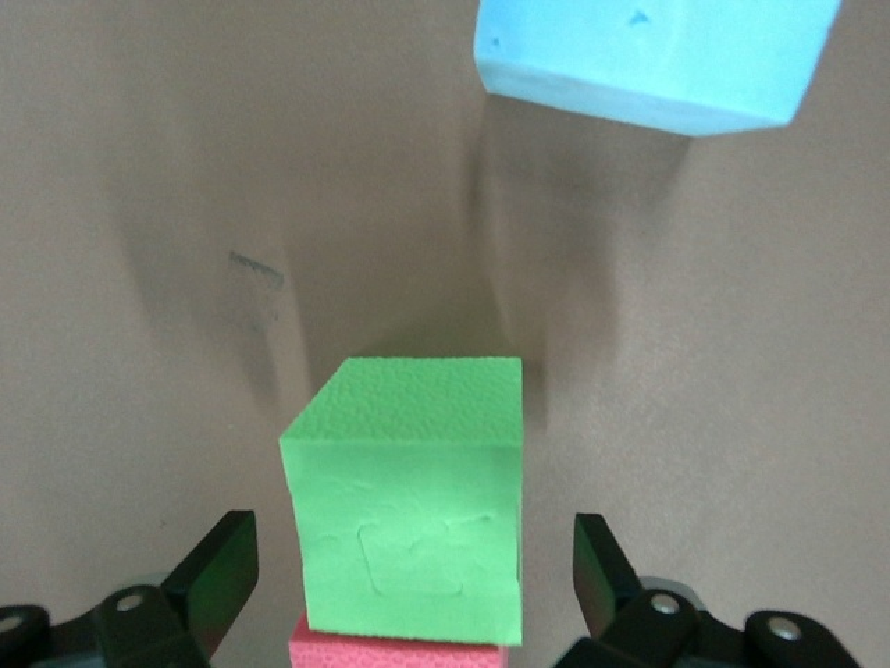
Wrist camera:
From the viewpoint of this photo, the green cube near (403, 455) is 12.8 cm away.
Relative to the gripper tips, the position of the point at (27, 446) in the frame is higher.
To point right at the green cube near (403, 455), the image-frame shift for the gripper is up.
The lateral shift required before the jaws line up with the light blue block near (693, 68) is 5.4 cm right.
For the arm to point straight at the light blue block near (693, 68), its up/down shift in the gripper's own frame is 11.6 cm up.
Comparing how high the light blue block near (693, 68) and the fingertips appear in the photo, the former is higher.
